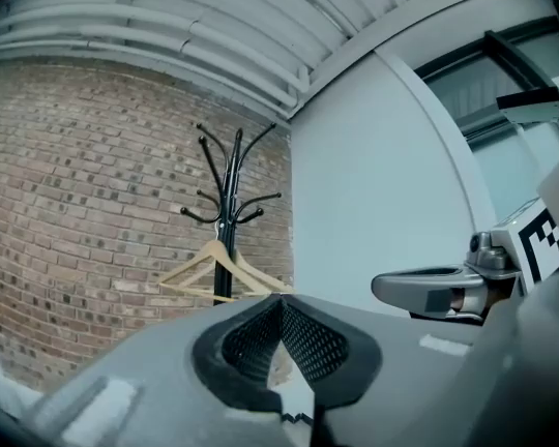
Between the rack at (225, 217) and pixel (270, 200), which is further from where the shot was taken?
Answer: pixel (270, 200)
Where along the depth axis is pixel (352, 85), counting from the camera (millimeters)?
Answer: 876 mm
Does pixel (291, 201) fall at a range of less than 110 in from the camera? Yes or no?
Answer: yes
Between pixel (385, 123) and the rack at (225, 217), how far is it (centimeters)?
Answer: 96.4 cm
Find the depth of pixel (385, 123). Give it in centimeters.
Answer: 68.9 cm
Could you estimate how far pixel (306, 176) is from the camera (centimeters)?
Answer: 112.7 cm
